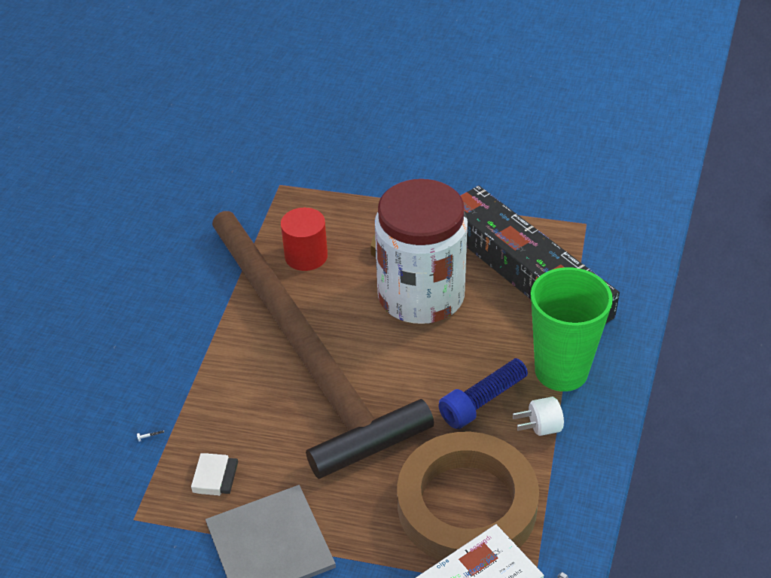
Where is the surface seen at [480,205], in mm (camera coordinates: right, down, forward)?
(96, -84, 1145)

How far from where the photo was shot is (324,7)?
1.478m

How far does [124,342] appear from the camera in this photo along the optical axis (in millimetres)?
1075

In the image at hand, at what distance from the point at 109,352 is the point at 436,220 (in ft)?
1.087

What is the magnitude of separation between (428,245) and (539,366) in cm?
14.5

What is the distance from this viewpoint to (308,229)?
1111mm

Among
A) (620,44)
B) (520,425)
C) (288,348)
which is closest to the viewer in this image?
(520,425)

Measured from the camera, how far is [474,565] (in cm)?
80.1

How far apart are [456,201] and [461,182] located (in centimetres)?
20.3

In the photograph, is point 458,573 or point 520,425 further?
point 520,425

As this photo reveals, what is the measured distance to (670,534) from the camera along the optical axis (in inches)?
67.53

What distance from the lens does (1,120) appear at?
1323 mm

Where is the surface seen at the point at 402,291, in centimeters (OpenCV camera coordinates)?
(1.6, 0.2, 105.0)

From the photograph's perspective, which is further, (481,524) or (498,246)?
(498,246)

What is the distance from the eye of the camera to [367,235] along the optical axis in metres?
1.171

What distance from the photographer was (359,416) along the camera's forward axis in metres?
0.974

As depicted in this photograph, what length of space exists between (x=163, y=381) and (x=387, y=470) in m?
0.229
